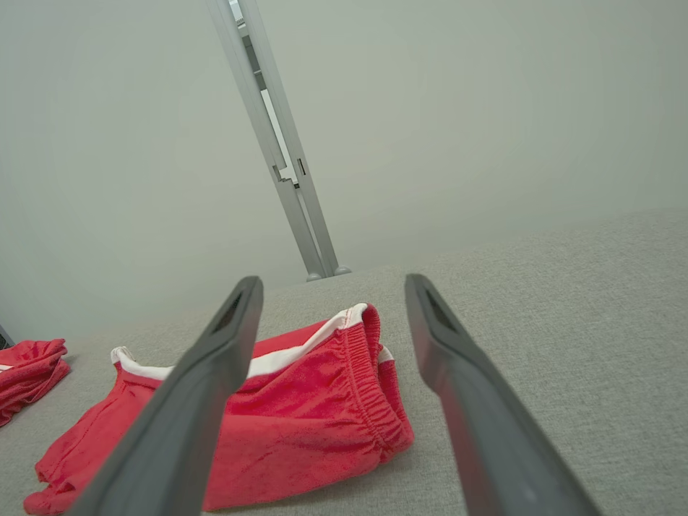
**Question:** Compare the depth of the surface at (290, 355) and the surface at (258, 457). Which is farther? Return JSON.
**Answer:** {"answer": "surface at (290, 355)"}

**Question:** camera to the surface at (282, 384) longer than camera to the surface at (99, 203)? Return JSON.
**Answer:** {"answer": false}

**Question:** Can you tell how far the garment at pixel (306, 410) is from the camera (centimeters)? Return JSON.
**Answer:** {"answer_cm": 23.5}

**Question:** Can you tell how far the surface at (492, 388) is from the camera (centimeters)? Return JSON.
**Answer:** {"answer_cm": 7.4}

